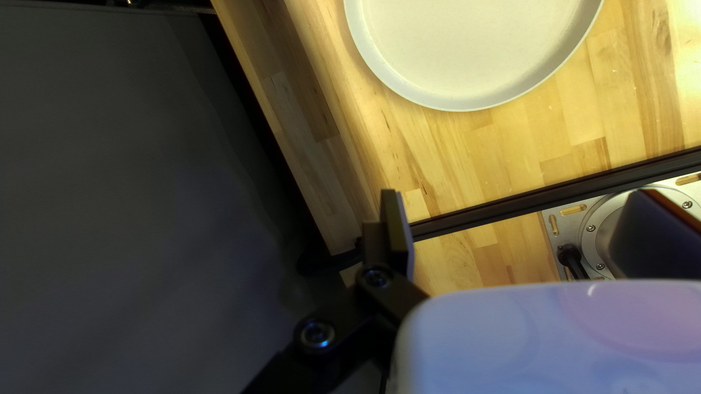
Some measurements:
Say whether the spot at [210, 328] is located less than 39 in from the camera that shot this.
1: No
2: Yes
2

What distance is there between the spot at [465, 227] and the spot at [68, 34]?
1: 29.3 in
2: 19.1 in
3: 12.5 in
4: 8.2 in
2

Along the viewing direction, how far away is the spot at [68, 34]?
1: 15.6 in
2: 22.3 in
1

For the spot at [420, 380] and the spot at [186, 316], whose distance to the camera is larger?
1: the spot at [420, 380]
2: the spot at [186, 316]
2

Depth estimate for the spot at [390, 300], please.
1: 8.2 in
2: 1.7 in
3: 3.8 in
3

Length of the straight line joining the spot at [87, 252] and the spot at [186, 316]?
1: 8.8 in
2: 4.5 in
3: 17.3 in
2

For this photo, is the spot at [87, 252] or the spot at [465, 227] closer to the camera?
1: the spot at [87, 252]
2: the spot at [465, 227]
1

